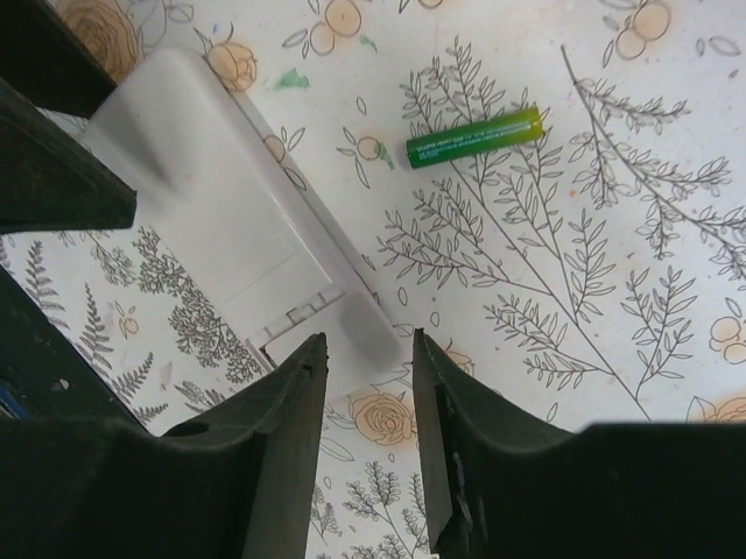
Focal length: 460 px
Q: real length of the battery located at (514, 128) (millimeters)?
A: 43 mm
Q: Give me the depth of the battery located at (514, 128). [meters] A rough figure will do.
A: 0.14 m
